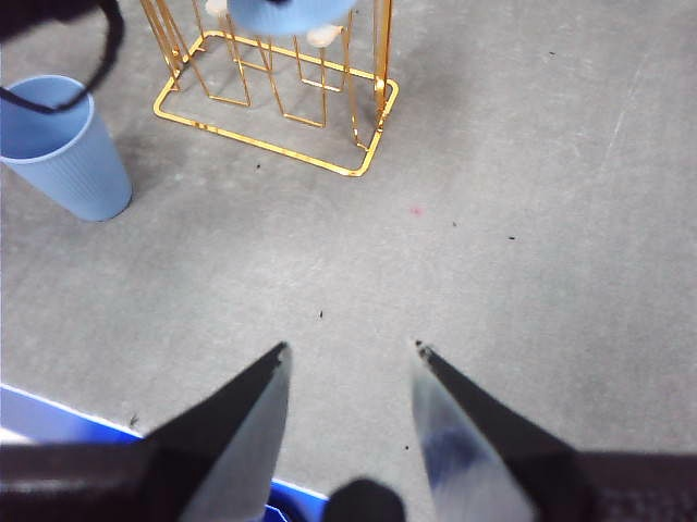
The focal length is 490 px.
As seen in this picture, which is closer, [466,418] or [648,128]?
[466,418]

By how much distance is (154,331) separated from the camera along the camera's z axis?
1.318 ft

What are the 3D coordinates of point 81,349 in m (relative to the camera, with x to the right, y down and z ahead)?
(-0.220, 0.072, 0.394)

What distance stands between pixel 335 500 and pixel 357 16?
49.7 centimetres

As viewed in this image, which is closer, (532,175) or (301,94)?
(532,175)

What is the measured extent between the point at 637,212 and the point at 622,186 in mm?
30

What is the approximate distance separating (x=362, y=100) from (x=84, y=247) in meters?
0.299

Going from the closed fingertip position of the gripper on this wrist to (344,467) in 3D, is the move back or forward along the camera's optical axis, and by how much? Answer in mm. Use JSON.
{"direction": "forward", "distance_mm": 229}

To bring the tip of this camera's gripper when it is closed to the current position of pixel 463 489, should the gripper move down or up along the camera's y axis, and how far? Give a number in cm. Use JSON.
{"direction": "down", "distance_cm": 1.7}

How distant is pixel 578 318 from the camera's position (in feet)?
1.358

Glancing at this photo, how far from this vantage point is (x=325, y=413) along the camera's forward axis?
14.89 inches

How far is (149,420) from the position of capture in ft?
1.222

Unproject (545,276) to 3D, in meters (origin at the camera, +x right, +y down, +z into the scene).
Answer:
(0.164, 0.015, 0.430)

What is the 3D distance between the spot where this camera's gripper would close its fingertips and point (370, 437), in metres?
0.262

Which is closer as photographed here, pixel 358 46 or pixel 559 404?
pixel 559 404

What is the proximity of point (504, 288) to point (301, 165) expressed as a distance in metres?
0.222

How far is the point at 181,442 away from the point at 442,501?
5.7 cm

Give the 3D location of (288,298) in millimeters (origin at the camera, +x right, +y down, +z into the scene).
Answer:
(-59, 33, 417)

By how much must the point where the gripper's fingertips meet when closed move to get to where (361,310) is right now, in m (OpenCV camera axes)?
(0.003, 0.017, 0.280)

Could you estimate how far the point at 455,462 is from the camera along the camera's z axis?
3.75 inches

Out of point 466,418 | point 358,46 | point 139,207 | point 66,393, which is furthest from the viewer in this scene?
point 358,46

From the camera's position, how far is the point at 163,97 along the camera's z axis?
50.5 centimetres

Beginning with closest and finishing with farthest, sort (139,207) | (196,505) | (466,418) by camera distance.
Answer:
(196,505), (466,418), (139,207)

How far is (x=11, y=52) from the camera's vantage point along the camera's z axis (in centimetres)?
53.0

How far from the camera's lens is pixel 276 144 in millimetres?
485

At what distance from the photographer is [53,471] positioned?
2.09 inches

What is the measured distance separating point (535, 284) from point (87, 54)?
20.35 inches
